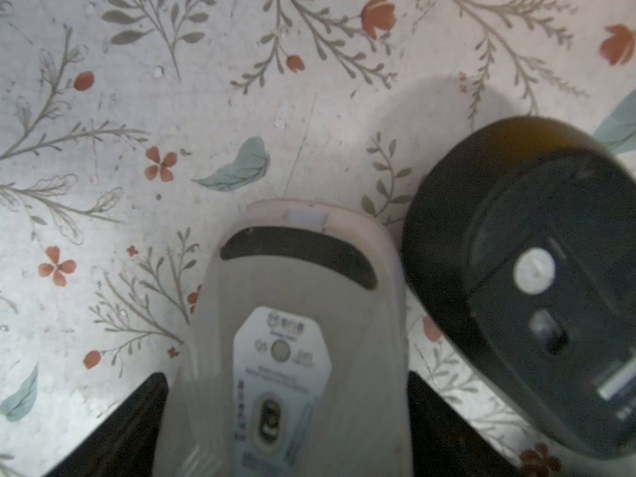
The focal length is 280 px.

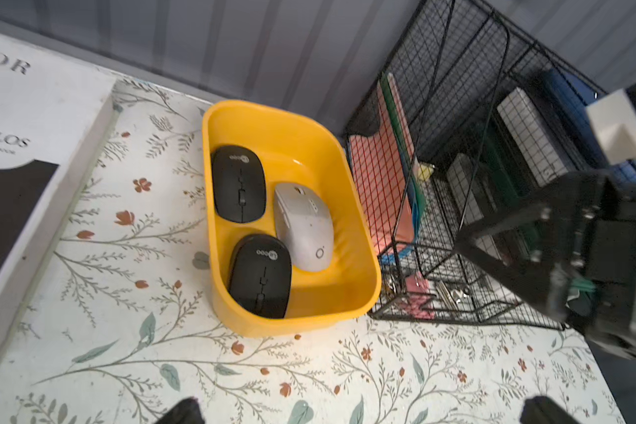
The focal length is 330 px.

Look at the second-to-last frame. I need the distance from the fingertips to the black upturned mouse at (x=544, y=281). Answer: ~79 mm
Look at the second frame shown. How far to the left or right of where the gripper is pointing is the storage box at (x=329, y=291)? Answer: 34 mm left
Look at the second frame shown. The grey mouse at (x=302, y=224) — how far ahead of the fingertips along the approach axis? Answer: ~255 mm
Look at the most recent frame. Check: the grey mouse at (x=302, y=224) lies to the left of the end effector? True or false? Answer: true
